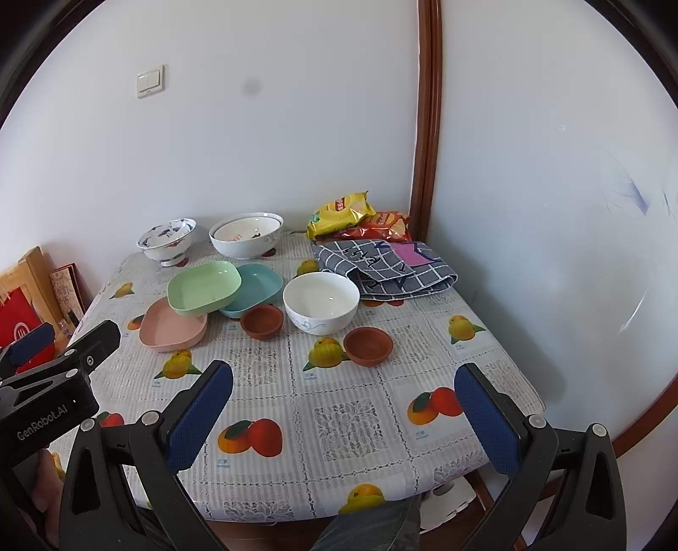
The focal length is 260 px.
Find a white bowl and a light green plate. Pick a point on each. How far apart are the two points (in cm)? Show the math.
White bowl: pixel (321, 301), depth ~ 45.6 cm
Light green plate: pixel (201, 289), depth ~ 45.7 cm
Difference across the image ~ 24.0 cm
Depth difference = 45.7 - 45.6 = 0.1 cm
Straight-line distance = sqrt(difference across the image**2 + depth difference**2) = sqrt(24.0**2 + 0.1**2) = 24.0 cm
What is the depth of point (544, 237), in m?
0.401
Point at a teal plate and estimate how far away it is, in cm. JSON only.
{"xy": [262, 285], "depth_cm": 52.1}
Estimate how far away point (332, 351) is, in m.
0.397
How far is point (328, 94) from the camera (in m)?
0.580
